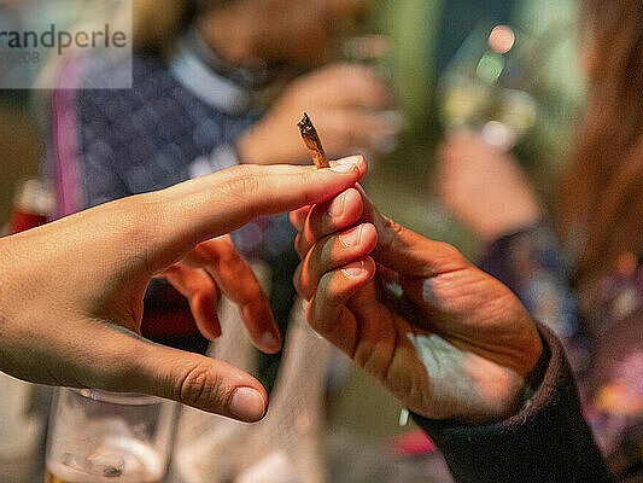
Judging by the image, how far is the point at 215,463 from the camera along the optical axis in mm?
548

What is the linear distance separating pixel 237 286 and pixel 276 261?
0.26 meters

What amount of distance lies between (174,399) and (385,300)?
163 mm

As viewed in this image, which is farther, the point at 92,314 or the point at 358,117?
the point at 358,117

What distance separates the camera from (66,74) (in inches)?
22.0

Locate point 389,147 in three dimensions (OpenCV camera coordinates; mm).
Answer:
(80, -110, 833)

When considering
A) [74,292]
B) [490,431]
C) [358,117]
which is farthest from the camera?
[358,117]

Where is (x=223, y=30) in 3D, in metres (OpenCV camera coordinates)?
(-0.11, -0.24, 0.80)

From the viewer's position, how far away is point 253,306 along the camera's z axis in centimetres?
45

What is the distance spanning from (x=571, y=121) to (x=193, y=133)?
0.50 meters

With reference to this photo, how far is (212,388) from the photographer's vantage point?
1.06 ft

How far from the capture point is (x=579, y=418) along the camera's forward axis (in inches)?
17.2

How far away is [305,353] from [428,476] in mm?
144

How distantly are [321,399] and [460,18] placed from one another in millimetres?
715

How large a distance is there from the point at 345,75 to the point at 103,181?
0.97 feet

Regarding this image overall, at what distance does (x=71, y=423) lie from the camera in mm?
435

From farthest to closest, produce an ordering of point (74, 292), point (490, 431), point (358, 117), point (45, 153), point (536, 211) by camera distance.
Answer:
point (536, 211)
point (358, 117)
point (45, 153)
point (490, 431)
point (74, 292)

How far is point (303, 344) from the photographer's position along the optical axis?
1.91 ft

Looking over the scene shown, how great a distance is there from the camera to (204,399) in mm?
323

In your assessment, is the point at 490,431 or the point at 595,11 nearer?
the point at 490,431

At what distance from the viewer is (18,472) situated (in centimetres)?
51

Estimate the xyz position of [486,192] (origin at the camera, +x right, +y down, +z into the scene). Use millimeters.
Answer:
(221, -65, 945)

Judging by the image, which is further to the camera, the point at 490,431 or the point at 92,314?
the point at 490,431
